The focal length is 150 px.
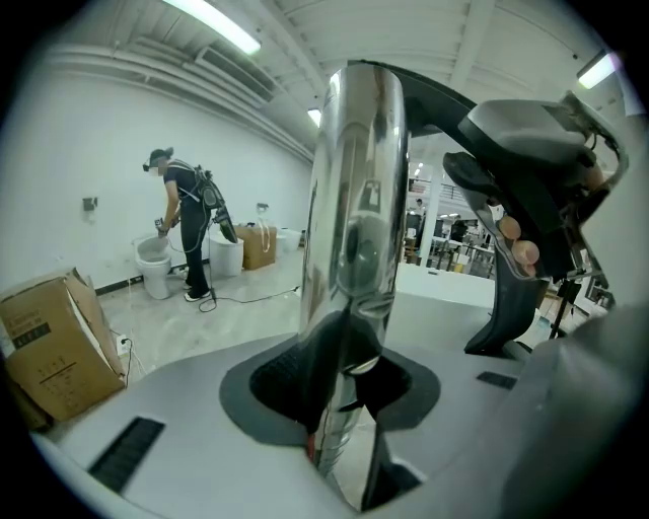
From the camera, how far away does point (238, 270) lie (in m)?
1.952

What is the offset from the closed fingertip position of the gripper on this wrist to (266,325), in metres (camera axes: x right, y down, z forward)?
(-0.501, 0.504, 1.034)

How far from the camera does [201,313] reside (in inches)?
43.06

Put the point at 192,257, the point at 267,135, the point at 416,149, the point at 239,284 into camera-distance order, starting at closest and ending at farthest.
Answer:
the point at 192,257, the point at 239,284, the point at 267,135, the point at 416,149

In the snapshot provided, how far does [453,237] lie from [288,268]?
396.5 centimetres

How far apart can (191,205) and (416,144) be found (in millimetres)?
4248

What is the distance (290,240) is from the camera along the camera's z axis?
3.313m

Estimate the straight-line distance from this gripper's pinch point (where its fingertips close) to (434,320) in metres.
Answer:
0.888

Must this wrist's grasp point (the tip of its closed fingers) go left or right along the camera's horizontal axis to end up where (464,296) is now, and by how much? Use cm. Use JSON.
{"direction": "right", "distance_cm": 81.2}

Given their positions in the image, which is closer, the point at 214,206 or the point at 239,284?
the point at 214,206

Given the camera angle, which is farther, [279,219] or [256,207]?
[279,219]

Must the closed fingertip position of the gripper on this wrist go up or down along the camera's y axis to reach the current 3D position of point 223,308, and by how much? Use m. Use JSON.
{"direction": "down", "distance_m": 0.422}

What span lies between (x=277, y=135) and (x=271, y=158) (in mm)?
526

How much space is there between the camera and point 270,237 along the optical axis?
7.896ft

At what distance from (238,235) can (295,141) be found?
7.946 feet

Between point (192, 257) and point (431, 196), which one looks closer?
point (192, 257)

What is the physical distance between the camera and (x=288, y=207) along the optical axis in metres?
3.803

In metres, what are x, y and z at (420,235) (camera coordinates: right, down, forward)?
(2.392, -0.564, 3.560)

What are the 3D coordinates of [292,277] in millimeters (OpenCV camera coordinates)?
(-487, 280, 2150)

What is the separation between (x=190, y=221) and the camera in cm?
110.5

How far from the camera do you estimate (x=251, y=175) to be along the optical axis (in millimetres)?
2573

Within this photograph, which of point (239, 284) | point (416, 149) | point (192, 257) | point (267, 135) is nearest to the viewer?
point (192, 257)

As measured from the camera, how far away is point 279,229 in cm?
338.3

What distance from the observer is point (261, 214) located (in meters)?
3.026

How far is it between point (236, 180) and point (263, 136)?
3.733 ft

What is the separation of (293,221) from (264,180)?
4.717 ft

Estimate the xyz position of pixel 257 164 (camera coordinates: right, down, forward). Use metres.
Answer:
(-1.368, -1.831, 2.599)
